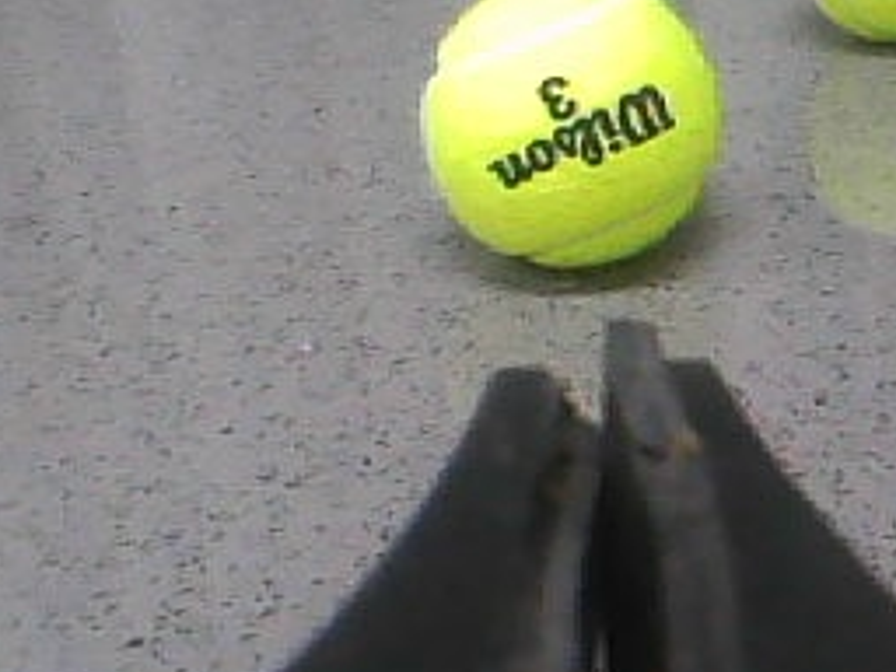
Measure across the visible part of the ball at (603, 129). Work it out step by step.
Physical span ≈ 6.5 cm
Edge pixels: (434, 73), (713, 166)
Span in the image = √((713 - 434)² + (166 - 73)²) = 294 px
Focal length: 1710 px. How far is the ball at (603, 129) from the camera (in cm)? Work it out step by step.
Depth = focal length · physical span / span in the image = 1710 · 6.5 / 294 = 37.8 cm
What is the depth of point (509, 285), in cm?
38.9
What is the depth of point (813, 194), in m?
0.43
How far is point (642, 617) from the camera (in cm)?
9.9
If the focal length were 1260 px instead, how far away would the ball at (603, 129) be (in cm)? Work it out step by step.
Depth = focal length · physical span / span in the image = 1260 · 6.5 / 294 = 27.9 cm
